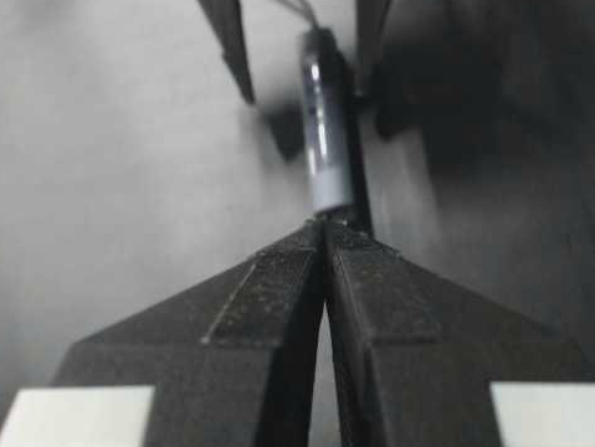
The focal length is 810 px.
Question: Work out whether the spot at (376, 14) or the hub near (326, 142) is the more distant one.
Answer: hub near (326, 142)

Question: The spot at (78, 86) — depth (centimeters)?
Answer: 49.9

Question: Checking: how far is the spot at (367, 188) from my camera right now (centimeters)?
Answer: 40.9

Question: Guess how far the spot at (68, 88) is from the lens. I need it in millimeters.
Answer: 501

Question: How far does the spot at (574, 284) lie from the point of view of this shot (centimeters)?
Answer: 35.6

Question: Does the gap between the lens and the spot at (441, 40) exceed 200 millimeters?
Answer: Yes

